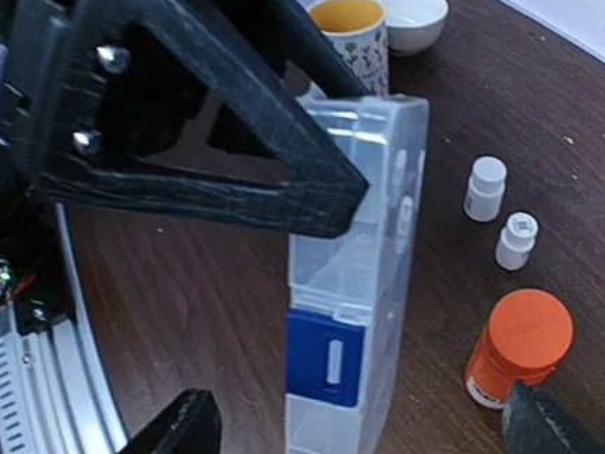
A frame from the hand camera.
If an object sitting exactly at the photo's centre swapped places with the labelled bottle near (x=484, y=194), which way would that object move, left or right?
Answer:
right
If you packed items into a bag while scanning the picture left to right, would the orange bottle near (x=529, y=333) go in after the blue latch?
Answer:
yes
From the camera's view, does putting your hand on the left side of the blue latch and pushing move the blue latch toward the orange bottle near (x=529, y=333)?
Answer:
yes
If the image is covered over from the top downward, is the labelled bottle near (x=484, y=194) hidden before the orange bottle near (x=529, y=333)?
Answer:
yes
